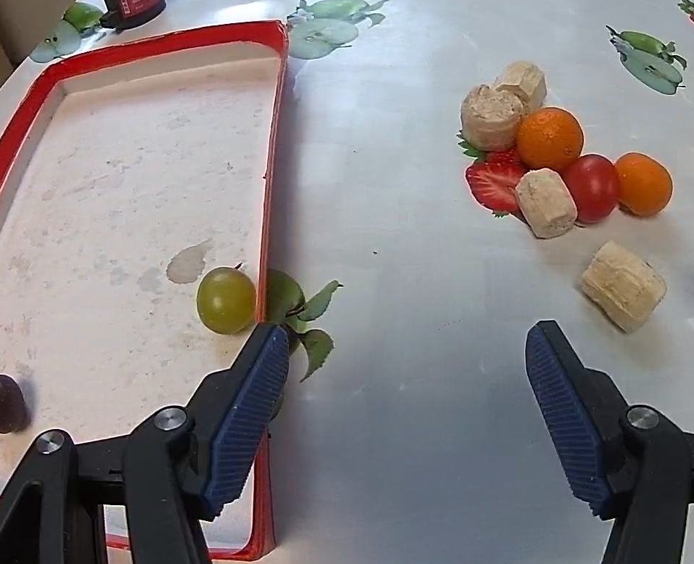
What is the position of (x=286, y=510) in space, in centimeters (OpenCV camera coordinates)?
(-2.6, 9.1, 16.0)

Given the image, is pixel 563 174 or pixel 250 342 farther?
pixel 563 174

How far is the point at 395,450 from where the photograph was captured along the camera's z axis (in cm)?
16.8

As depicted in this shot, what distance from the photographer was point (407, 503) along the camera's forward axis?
15.8 centimetres

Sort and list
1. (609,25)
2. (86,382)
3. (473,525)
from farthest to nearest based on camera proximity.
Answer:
(609,25), (86,382), (473,525)

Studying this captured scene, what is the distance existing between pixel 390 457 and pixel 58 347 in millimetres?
168

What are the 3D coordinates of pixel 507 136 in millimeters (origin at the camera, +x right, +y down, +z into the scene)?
(85, -76, 218)

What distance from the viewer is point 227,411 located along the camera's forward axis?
87 millimetres

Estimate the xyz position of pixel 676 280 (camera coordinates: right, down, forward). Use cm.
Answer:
(16.8, 0.6, 18.6)

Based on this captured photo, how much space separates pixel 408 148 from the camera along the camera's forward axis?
0.238 m

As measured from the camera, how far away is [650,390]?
6.46 inches

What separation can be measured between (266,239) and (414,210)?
0.257 feet

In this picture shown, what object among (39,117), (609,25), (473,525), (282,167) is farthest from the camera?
(609,25)

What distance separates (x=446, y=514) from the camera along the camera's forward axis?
154 mm

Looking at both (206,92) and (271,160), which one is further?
(206,92)

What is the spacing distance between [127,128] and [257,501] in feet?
0.794

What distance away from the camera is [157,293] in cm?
20.4

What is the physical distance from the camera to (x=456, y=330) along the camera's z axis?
0.618 ft

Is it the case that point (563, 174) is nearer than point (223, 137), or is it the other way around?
point (563, 174)

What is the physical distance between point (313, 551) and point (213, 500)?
10.4 cm

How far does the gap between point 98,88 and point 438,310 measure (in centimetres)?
30.1

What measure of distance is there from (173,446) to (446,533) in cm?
12.0

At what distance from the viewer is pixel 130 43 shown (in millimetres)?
263
